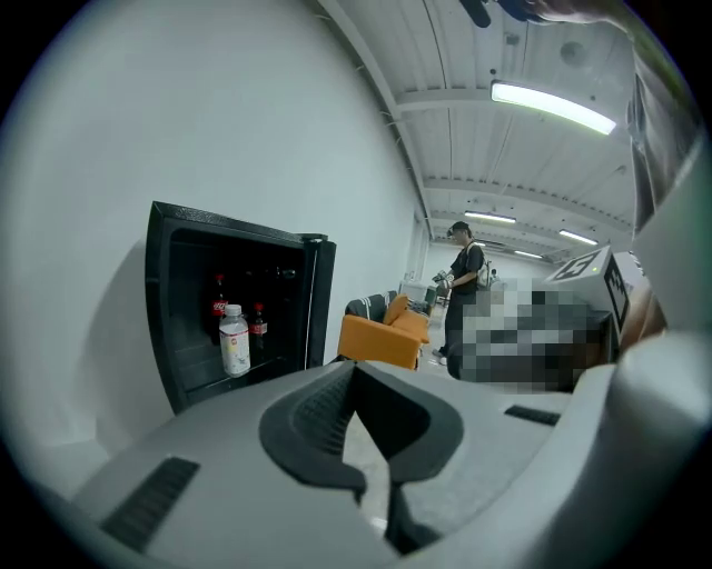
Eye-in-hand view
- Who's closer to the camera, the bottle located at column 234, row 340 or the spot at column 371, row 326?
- the bottle located at column 234, row 340
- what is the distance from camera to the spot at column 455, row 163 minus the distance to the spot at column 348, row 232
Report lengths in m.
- 0.86 m
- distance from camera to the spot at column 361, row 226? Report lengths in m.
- 1.51 m
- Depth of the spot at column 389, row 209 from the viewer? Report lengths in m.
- 2.08 m
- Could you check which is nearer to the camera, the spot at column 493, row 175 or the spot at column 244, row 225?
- the spot at column 244, row 225
